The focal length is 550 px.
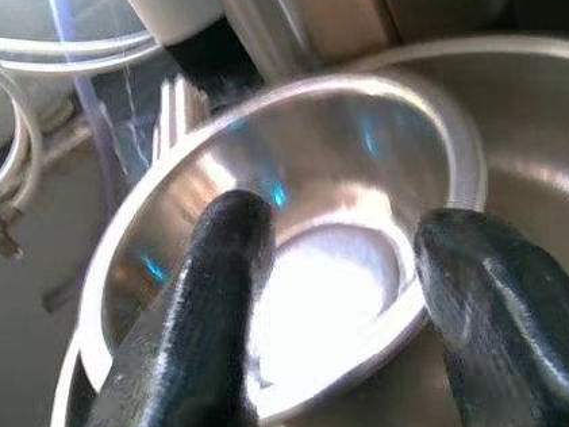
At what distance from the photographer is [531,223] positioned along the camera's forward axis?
15.7 cm

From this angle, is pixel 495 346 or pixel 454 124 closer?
pixel 495 346

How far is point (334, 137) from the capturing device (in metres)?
0.19

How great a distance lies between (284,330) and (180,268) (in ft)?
0.31

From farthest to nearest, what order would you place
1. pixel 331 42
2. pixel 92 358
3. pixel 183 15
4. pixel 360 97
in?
1. pixel 183 15
2. pixel 331 42
3. pixel 360 97
4. pixel 92 358

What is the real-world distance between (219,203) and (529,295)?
0.165ft

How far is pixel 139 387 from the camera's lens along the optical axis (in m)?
0.06

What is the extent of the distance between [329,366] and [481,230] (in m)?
0.05

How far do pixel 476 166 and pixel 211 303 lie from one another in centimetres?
9.5

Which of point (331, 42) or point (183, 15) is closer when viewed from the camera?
point (331, 42)

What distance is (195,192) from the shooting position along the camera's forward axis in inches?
7.76

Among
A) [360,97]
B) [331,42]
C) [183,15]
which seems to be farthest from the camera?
[183,15]

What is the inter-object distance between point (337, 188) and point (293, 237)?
23 mm

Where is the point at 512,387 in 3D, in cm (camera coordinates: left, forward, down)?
(-2.7, 6.4, 2.0)

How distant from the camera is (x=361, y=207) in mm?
185

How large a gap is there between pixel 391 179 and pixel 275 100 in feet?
0.17

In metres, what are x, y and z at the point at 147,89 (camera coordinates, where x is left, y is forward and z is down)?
(0.091, 0.356, -0.083)

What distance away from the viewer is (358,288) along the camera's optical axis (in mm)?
166

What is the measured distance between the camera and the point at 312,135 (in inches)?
7.63

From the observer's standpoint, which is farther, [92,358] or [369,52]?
[369,52]

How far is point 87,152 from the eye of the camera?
0.40 m

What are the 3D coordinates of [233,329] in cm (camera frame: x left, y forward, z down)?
(0.6, 6.4, 1.3)

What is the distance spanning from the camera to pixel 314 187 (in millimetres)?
193
